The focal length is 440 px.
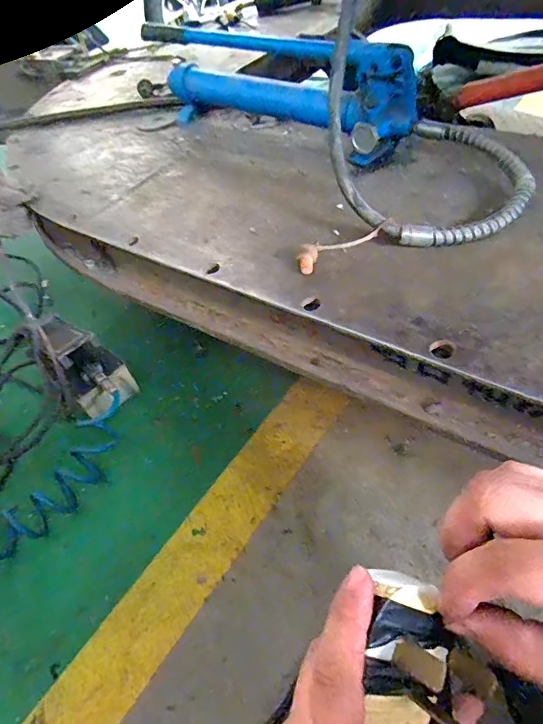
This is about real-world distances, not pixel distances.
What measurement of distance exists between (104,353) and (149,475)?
299 mm

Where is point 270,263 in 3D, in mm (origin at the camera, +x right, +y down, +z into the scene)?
(-2, -127, 572)

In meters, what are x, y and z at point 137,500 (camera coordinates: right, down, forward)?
(-0.284, 0.295, 0.941)

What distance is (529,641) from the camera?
0.193m

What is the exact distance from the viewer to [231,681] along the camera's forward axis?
2.302 ft

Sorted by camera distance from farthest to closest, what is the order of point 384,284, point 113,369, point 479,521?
point 113,369
point 384,284
point 479,521

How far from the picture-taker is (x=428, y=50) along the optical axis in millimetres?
2168

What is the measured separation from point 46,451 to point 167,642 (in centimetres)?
47.5

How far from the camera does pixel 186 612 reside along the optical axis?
77.1 centimetres

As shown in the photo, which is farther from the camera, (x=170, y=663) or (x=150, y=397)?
(x=150, y=397)

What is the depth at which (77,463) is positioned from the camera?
0.948 m

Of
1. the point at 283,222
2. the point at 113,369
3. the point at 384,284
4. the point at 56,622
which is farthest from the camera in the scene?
the point at 113,369

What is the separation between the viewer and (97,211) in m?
0.718

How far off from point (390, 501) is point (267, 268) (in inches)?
21.43

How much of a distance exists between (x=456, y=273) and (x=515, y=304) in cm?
7.1

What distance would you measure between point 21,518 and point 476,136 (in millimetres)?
1044

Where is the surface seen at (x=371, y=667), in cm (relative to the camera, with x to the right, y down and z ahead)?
(4.4, 13.6, 19.6)

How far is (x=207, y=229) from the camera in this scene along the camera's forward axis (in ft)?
2.106

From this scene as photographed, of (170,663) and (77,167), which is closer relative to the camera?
(170,663)

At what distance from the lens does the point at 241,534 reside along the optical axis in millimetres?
849

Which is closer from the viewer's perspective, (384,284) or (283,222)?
(384,284)

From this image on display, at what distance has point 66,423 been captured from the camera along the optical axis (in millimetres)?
998

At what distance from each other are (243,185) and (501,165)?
37.3 centimetres
